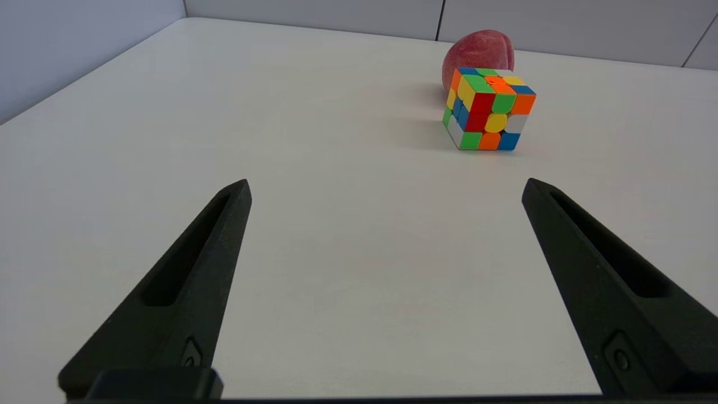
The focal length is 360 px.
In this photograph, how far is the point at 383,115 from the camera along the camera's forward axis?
371 millimetres

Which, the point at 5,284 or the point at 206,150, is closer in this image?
the point at 5,284

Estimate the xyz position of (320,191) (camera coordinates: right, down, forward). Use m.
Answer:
(-0.033, -0.011, 0.271)

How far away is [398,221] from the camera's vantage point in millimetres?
253

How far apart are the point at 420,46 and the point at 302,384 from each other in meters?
0.524

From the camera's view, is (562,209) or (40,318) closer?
(562,209)

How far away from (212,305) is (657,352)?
0.300ft

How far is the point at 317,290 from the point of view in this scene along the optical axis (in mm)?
205

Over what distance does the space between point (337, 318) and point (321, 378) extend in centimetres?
3.2

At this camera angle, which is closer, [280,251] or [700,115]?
[280,251]

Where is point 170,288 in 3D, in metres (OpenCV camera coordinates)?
(-0.044, 0.018, 0.081)

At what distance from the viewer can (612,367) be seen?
3.04 inches

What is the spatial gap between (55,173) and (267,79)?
0.748ft

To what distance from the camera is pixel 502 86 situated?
310 mm

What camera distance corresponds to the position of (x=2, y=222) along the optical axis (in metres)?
0.225

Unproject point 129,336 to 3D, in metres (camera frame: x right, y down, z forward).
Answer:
(-0.043, 0.024, 0.065)

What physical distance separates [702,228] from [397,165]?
0.778 feet

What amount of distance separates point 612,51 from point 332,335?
0.645 metres

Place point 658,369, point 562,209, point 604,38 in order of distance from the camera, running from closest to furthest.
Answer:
point 658,369 → point 562,209 → point 604,38

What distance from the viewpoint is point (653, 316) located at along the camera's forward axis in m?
0.069

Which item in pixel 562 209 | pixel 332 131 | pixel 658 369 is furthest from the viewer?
pixel 332 131

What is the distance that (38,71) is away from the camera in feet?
1.128

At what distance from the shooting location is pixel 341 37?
1.820ft
